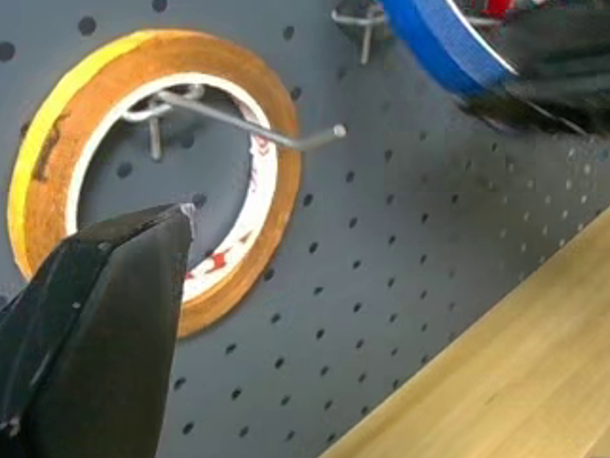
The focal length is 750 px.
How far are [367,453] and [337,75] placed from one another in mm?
197

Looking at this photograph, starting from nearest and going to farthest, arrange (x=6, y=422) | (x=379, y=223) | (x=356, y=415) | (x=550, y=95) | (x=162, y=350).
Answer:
(x=6, y=422) < (x=162, y=350) < (x=550, y=95) < (x=379, y=223) < (x=356, y=415)

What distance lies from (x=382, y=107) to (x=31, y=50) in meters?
0.145

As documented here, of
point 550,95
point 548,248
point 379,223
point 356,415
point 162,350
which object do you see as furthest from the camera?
point 548,248

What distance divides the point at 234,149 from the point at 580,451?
23.9 cm

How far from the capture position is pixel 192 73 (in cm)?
22.7

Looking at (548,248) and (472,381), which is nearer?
(472,381)

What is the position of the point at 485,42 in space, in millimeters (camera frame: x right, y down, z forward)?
(52, -53, 207)

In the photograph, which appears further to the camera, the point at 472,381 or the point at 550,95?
the point at 472,381

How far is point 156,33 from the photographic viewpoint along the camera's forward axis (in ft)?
0.721

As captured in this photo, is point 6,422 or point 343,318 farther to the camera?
point 343,318

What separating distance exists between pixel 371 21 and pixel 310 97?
1.45 inches

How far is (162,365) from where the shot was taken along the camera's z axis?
0.097 meters

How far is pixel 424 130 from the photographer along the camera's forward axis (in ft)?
1.085

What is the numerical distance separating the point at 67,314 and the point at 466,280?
357 mm

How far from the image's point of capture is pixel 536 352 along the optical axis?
0.422 metres

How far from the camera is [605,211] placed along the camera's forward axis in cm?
52.1

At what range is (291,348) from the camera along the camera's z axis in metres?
0.328

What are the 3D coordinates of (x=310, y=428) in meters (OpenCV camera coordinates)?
(0.003, 0.093, 0.363)

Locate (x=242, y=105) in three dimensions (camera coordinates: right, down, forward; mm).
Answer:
(-20, -41, 249)

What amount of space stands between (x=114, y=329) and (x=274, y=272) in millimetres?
219

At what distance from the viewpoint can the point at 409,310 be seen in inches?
15.04

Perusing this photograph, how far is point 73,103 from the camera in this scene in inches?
8.20
